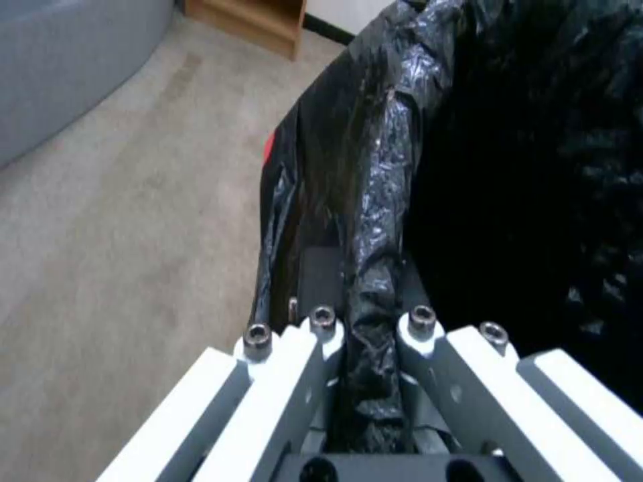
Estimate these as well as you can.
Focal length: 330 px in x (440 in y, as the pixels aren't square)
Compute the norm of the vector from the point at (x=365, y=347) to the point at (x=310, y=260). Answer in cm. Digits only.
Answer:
3.4
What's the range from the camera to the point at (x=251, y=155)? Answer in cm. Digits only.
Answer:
80.7
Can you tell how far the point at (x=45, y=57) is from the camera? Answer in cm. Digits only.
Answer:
56.8
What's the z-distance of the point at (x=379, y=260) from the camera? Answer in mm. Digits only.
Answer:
97
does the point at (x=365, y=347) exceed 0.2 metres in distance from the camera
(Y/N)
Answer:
N
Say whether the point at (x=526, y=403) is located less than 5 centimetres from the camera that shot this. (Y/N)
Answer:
N
